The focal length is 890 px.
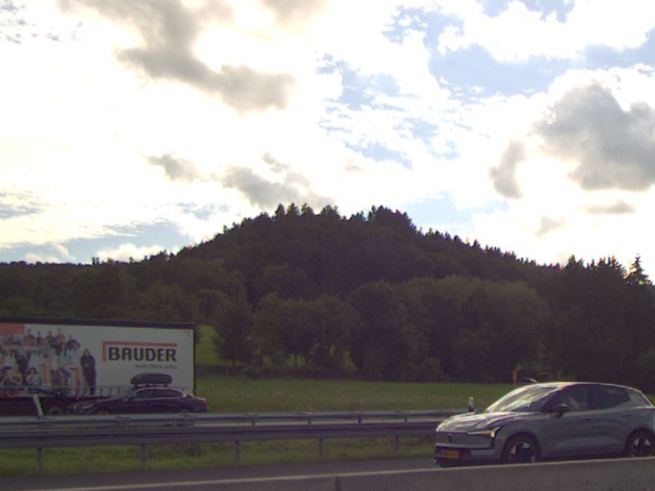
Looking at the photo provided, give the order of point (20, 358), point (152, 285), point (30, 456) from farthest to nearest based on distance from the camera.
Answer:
point (152, 285), point (20, 358), point (30, 456)

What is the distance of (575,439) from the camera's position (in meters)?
14.4

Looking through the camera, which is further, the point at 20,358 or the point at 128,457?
the point at 20,358

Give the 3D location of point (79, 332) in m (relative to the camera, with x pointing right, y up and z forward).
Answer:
(-9.44, -3.23, 34.32)

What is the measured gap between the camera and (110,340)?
1375 inches

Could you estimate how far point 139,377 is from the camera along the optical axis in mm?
35272

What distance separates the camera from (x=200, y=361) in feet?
121

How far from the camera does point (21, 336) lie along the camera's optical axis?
33124 millimetres

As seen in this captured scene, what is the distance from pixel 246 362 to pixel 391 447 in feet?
178

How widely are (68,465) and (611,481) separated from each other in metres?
12.8

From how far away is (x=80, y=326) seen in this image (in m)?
34.4

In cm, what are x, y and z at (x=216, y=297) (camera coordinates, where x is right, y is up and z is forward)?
(-963, -448, 7882)

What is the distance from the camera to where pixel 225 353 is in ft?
123

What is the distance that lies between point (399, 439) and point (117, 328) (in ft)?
50.9

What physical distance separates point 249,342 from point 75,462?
6103 cm

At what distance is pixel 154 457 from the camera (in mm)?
18141

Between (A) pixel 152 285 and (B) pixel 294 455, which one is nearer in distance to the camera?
(B) pixel 294 455

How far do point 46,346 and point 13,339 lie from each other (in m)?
1.22

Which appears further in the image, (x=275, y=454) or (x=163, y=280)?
(x=163, y=280)

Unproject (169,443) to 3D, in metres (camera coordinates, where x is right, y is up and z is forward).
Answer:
(-3.66, -4.41, 20.54)

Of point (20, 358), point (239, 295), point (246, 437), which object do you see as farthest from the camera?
point (239, 295)

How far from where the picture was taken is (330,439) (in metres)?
23.2

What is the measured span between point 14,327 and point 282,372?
4226 centimetres
